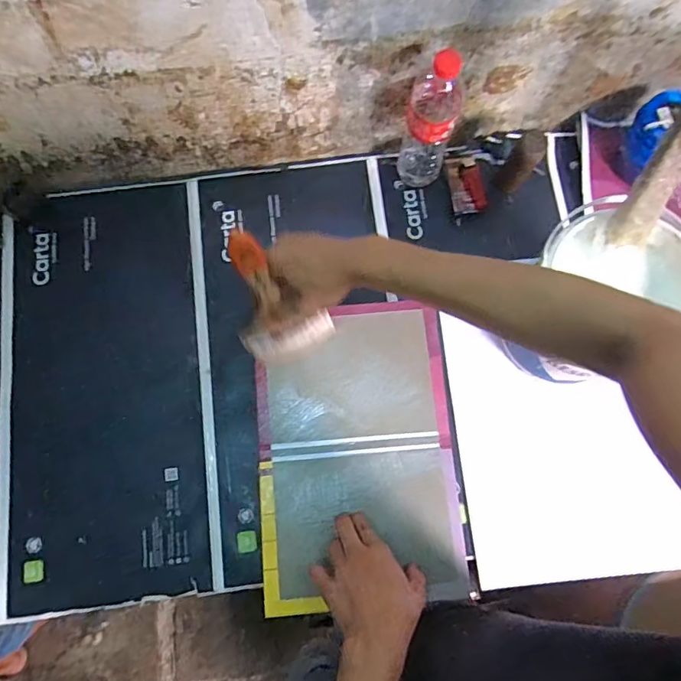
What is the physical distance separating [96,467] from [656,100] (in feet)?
2.99

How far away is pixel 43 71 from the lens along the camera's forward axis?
0.58m

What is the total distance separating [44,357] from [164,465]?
245mm

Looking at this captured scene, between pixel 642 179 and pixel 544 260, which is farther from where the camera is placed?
pixel 544 260

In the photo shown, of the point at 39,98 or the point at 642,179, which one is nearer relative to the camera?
the point at 642,179

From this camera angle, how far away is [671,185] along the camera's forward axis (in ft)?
1.54

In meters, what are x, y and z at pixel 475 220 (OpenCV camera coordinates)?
(0.205, -0.182, 0.740)

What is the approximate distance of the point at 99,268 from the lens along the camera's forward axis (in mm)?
753

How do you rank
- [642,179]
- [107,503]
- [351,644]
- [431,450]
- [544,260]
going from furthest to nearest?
[107,503] → [431,450] → [544,260] → [642,179] → [351,644]

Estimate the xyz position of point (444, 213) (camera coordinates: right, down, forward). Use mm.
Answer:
(159, -195, 747)

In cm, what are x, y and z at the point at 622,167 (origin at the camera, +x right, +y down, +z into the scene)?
(42.3, -25.9, 73.2)

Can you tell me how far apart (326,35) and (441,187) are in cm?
27.8

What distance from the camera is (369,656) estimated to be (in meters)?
0.42

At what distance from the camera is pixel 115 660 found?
1341mm

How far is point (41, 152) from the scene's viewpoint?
711mm

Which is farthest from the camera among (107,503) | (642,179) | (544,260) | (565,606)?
(565,606)

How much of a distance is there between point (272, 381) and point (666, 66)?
689mm

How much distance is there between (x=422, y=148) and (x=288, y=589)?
0.63 metres

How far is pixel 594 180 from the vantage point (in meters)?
0.74

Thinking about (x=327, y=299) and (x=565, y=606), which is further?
(x=565, y=606)

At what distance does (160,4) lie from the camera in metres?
0.50

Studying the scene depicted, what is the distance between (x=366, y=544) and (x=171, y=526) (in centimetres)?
29.7

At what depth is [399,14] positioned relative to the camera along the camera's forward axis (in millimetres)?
548
